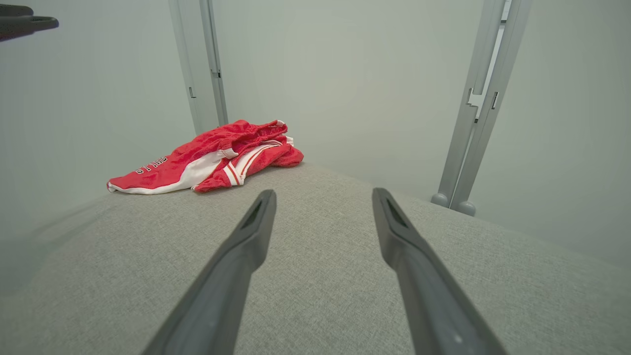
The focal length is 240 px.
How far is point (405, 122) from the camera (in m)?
0.633
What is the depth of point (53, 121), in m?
0.593
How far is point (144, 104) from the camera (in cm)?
73.2
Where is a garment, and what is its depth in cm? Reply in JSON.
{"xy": [242, 147], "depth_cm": 44.8}
